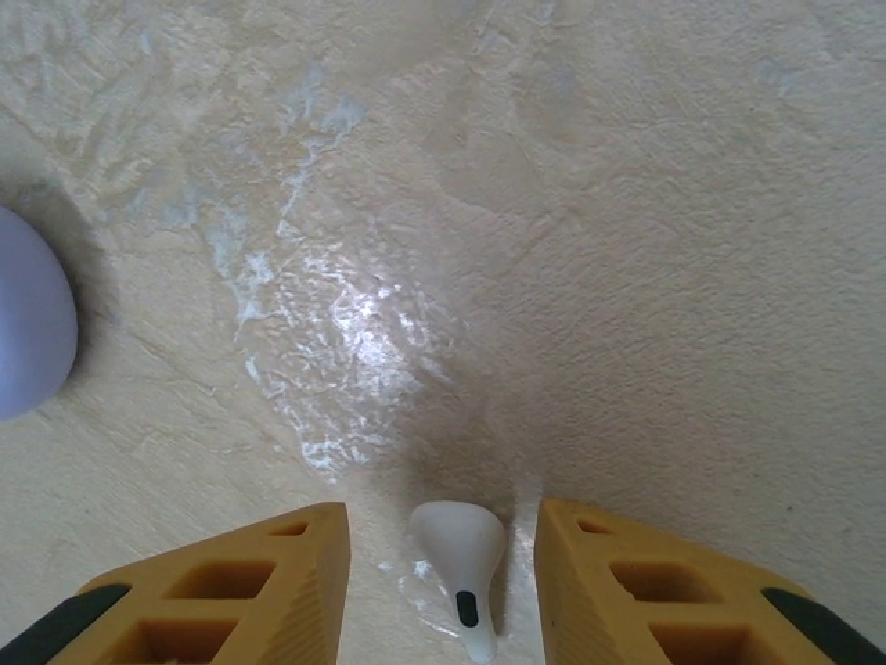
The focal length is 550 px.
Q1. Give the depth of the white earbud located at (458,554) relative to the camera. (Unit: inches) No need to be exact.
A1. 3in

